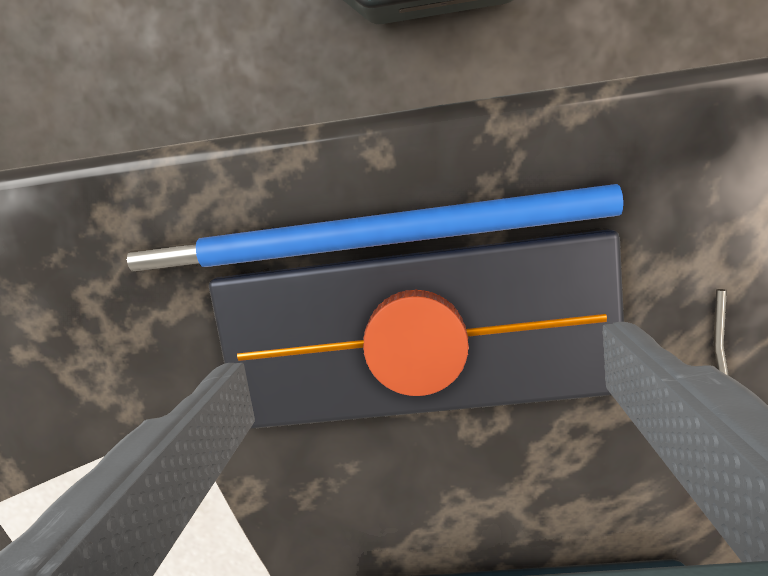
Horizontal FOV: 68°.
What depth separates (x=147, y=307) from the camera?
326 mm

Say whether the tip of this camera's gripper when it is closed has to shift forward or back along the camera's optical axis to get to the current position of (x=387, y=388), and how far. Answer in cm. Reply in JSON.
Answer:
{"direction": "forward", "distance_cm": 10.7}

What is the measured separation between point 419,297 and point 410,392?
0.168 feet

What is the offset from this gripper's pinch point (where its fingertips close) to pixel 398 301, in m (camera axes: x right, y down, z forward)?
(-0.006, -0.025, 0.080)

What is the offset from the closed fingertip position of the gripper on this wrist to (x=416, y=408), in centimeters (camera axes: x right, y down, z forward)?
(0.5, 3.6, 10.9)

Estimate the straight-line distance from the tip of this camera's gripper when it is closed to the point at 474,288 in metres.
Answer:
0.103

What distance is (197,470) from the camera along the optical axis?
0.163 metres

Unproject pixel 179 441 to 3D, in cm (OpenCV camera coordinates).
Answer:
(-5.5, 4.2, 15.3)

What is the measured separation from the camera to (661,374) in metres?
0.150

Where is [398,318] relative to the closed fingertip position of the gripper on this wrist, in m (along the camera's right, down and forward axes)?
(-0.006, -0.016, 0.082)

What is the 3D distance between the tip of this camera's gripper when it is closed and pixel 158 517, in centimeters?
9.9

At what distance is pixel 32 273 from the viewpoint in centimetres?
32.7

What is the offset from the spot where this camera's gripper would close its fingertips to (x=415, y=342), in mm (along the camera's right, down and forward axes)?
(3, -4, 84)

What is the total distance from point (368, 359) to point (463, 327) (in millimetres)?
52

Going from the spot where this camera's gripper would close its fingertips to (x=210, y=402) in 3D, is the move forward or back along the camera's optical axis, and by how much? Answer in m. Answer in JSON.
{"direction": "back", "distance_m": 0.029}

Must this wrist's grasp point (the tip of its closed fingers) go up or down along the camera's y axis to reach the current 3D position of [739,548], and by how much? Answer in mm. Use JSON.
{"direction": "down", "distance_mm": 21}

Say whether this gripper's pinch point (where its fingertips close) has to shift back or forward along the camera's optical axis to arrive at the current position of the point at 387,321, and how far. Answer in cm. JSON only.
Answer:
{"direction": "forward", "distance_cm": 8.2}

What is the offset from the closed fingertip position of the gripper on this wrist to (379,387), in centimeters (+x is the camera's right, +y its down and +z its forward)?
(-1.6, 2.4, 10.8)

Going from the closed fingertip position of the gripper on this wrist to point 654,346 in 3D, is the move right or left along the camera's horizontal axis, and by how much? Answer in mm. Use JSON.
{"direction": "right", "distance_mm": 67}

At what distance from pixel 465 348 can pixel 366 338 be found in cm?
5.1
